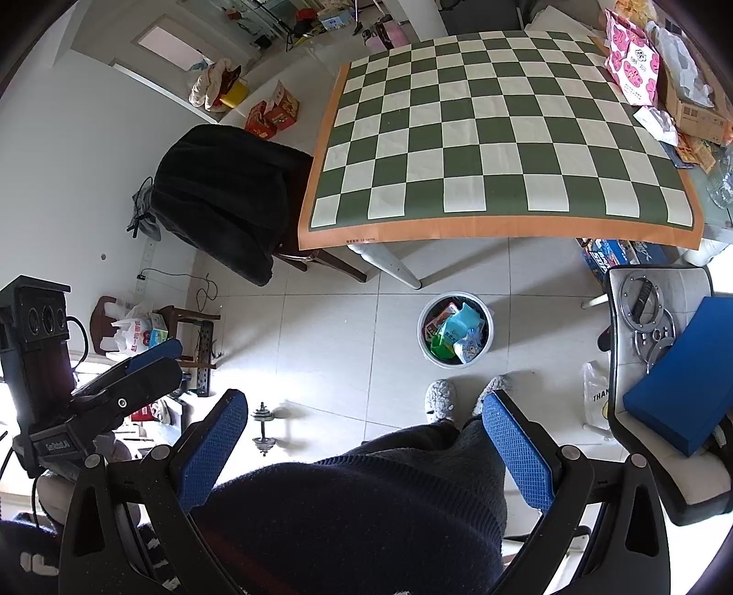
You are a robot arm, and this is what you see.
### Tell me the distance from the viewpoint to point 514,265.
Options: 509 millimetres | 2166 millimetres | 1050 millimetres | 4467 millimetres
1050 millimetres

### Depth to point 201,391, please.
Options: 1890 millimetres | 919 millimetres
1890 millimetres

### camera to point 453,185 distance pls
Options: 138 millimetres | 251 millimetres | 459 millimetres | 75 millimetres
459 millimetres

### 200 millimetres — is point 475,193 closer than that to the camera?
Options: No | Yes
No

